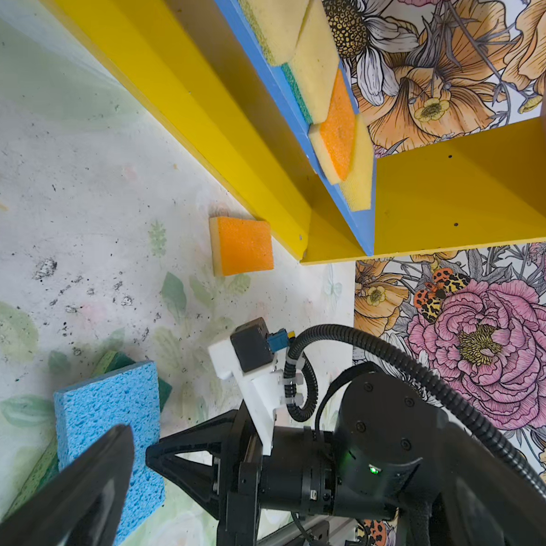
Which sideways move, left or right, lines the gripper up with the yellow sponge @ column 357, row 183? right
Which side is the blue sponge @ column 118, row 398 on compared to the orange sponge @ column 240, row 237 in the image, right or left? left
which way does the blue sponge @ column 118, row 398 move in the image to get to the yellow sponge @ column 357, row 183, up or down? up
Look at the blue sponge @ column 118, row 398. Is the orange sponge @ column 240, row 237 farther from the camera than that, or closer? farther
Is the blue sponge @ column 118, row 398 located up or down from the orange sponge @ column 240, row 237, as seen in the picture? down
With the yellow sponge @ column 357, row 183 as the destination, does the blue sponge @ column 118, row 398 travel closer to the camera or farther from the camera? farther
